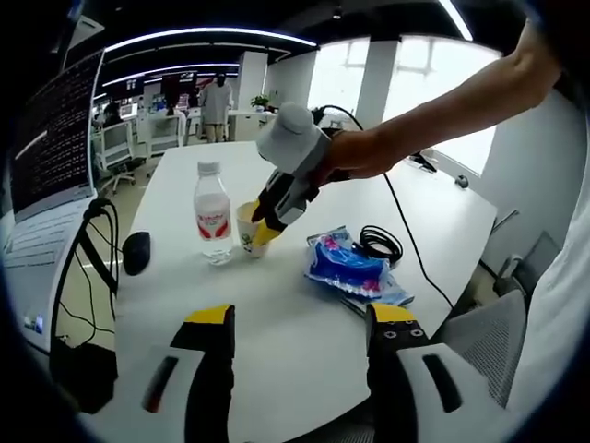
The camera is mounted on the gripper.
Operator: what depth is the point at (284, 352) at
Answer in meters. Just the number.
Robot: 0.210
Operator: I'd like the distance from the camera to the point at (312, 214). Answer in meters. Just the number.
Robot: 0.492
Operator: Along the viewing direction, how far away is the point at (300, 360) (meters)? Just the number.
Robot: 0.203
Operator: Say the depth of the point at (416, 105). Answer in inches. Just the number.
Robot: 84.0
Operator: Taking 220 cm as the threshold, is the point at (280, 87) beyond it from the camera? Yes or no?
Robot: yes
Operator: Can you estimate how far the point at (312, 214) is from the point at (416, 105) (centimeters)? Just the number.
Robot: 288.5
